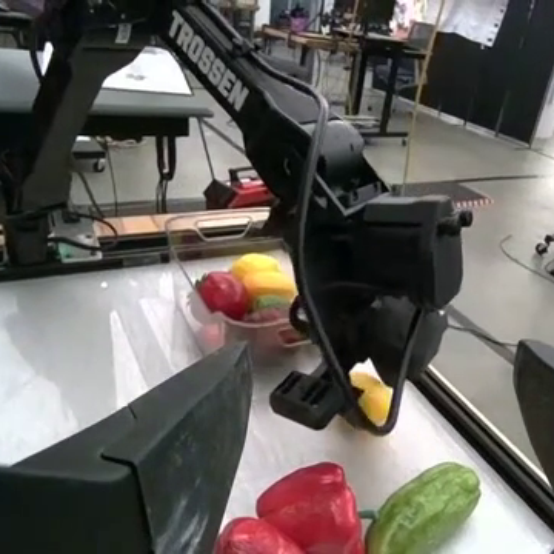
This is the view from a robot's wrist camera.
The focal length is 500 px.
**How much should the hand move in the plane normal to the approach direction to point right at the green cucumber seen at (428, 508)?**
6.1cm to the right, 25.1cm down

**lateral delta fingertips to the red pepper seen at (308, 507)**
3.3cm to the left

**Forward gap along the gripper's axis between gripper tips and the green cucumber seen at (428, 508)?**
about 20.8cm

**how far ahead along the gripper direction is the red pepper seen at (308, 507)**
about 18.7cm

